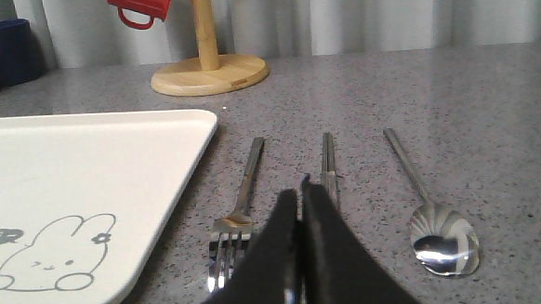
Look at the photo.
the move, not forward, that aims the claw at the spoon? 7.9 cm right; 9.3 cm down.
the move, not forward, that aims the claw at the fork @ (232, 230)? 3.9 cm left; 9.1 cm down.
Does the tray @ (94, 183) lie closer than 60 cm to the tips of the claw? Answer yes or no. Yes.
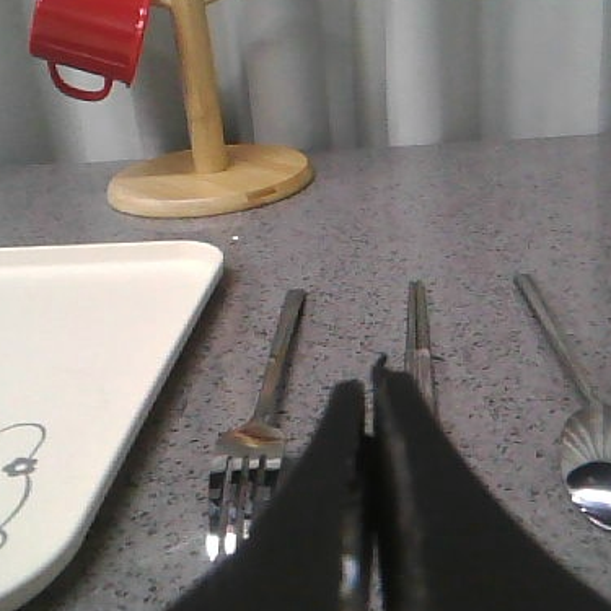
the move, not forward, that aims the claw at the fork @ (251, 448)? 3.9 cm left; 9.1 cm down.
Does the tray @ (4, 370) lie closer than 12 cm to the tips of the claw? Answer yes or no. No.
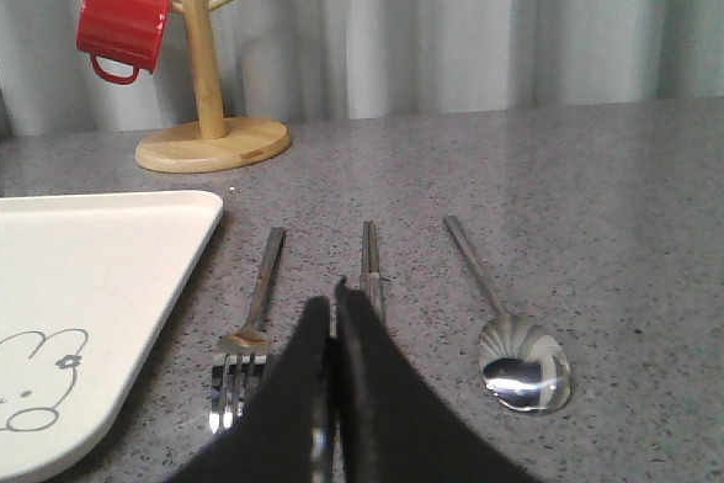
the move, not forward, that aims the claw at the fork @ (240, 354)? 4.0 cm left; 9.1 cm down.
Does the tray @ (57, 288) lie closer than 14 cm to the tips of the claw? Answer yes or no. No.
